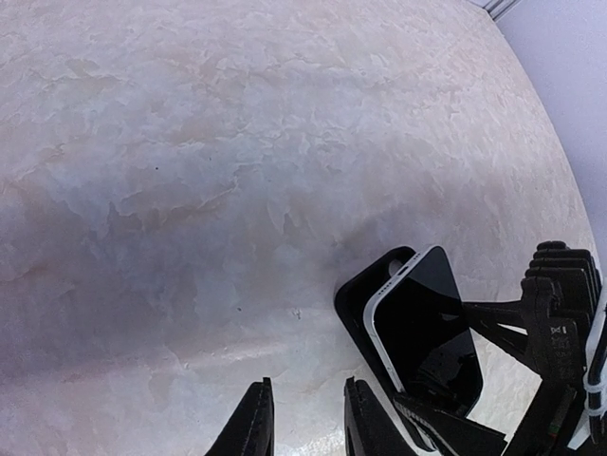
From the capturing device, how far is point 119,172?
18.1 cm

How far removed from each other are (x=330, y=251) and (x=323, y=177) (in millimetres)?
53

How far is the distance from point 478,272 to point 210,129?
25.2cm

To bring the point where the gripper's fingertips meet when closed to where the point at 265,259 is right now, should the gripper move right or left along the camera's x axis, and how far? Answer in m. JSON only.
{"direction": "left", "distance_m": 0.025}

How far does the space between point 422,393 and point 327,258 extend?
106 millimetres

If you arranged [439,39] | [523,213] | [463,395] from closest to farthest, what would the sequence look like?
[463,395] < [523,213] < [439,39]

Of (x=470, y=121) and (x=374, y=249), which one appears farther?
(x=470, y=121)

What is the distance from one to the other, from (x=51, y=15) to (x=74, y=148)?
14.3 centimetres

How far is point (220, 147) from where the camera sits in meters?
0.211

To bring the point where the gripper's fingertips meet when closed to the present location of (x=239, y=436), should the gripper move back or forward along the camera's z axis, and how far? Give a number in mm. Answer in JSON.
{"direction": "back", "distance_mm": 29}

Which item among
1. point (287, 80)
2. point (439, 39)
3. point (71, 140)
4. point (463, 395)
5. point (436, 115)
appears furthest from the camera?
point (439, 39)

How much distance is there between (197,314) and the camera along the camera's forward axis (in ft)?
0.586

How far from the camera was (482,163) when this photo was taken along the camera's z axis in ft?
1.049

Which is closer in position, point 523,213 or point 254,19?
point 254,19

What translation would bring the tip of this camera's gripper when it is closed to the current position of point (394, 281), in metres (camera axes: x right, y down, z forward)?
(0.048, -0.022, 0.083)

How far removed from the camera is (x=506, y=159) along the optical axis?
34.7 cm

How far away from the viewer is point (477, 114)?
0.346 m

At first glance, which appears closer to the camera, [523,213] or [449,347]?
[449,347]

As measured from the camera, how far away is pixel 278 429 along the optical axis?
0.177 meters

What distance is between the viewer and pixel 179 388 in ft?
0.535

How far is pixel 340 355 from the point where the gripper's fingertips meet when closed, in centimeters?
11.6

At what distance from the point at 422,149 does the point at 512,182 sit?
0.148 metres

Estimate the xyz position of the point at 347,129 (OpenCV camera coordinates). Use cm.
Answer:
(3.4, -7.8, 25.6)

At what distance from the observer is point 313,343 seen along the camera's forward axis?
20.0 cm

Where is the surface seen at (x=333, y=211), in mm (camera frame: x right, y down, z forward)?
(20, -12, 231)

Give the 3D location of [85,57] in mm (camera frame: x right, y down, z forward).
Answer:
(-161, -126, 187)

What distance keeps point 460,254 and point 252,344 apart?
0.191 metres
